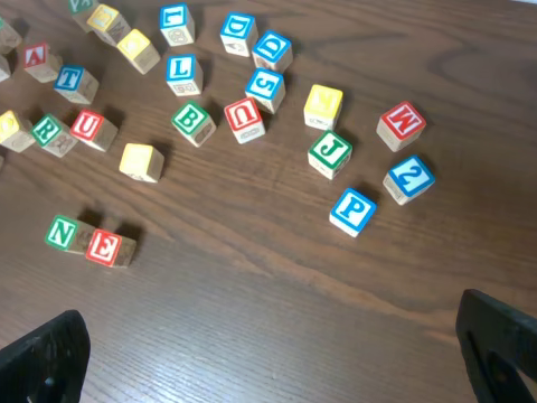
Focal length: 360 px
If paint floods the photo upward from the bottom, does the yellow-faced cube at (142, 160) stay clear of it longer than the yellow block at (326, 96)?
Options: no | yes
no

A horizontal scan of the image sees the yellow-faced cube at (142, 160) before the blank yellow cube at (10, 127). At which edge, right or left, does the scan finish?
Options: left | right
left

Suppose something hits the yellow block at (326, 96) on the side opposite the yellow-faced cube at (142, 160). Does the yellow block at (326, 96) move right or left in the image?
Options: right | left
left

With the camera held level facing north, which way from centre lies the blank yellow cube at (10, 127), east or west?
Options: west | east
west

